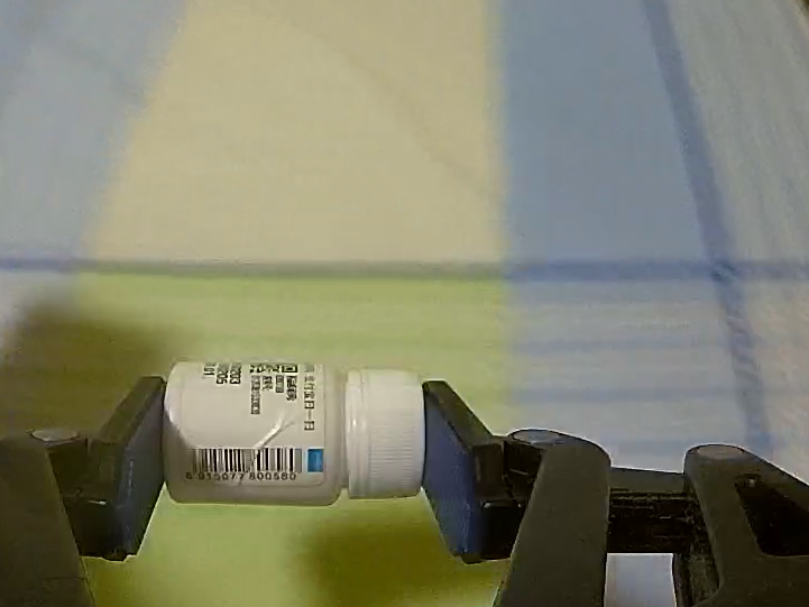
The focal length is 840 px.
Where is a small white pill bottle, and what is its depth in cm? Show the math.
Pixel: (248, 432)
Edges: (293, 362), (293, 504)
Size in pixels = 504 - 362 = 142 px
True size ≈ 2.4 cm
Distance from the camera = focal length * true size / size in pixels = 840 * 2.4 / 142 = 14.2 cm
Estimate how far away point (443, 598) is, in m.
0.202
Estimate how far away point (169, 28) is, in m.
0.381
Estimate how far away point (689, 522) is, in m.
0.081
